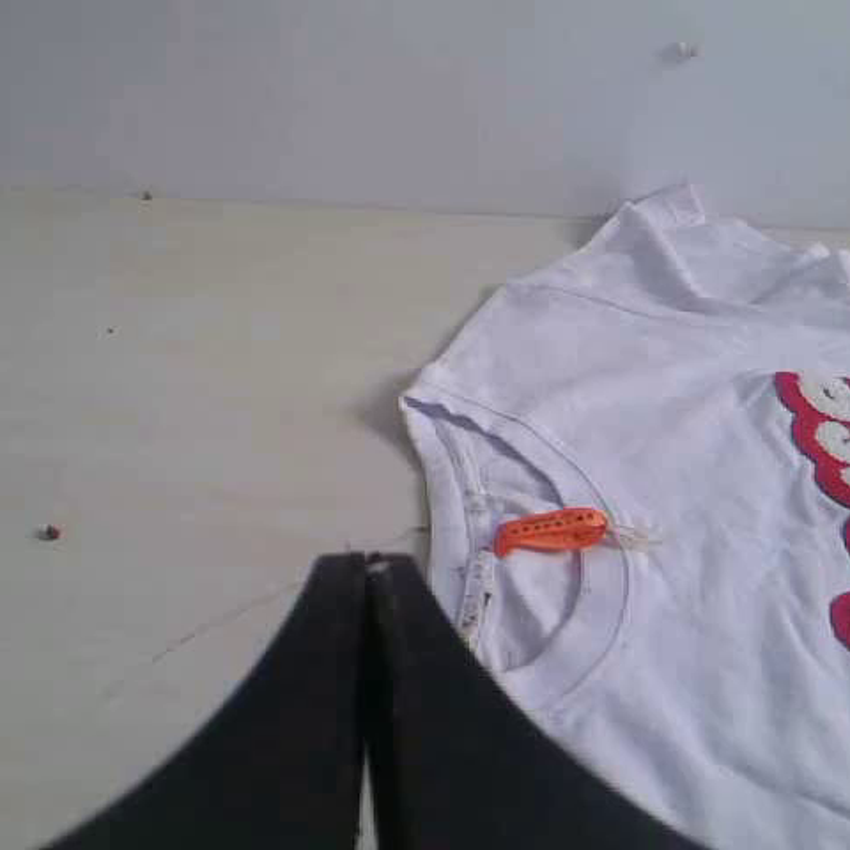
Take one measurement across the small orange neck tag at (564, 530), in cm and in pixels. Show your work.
True span ≈ 4.9 cm
Edge pixels: (497, 535), (608, 527)
Span in pixels = √((608 − 497)² + (535 − 527)²) = 111 px
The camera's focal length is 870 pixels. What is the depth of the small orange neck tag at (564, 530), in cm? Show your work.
Distance from the camera = focal length × true span / span in pixels = 870 × 4.9 / 111 = 38.4 cm
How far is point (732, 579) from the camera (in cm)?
35.9
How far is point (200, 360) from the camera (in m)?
0.496
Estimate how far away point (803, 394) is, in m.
0.464
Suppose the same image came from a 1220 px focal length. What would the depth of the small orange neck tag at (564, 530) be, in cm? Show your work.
Distance from the camera = focal length × true span / span in pixels = 1220 × 4.9 / 111 = 53.9 cm
